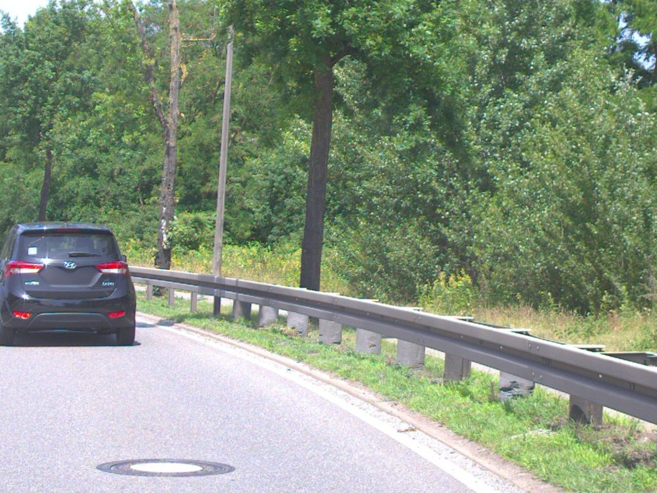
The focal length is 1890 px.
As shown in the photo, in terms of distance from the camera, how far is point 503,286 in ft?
115

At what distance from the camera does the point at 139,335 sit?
76.3 ft

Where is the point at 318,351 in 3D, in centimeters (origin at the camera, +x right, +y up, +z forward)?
(-11, -114, 2082)

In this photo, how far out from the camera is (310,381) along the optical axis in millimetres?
18270

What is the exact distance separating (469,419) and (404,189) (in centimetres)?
2436

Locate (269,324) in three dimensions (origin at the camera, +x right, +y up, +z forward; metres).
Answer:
(-0.82, -1.08, 26.42)

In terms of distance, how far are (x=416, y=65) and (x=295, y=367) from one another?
21.3 ft

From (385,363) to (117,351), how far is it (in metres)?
4.71

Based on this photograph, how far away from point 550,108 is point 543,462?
26.4 metres

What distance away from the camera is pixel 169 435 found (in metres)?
13.6

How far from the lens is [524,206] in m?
34.9

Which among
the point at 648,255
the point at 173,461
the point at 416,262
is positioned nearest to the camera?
the point at 173,461

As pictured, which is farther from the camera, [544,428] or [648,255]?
[648,255]

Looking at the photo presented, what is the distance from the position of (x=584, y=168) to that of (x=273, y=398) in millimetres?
16645

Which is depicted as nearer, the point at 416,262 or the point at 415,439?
the point at 415,439

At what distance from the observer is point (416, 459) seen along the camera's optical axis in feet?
40.5

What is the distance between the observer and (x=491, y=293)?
35456 millimetres

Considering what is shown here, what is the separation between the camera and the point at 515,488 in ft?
35.9

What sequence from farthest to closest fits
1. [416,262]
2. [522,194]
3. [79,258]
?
1. [416,262]
2. [522,194]
3. [79,258]

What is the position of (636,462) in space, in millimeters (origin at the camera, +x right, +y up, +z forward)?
(1812, -1262, 11221)

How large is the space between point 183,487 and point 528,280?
78.6 feet

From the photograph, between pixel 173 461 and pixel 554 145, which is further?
pixel 554 145

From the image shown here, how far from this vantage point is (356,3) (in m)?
25.2
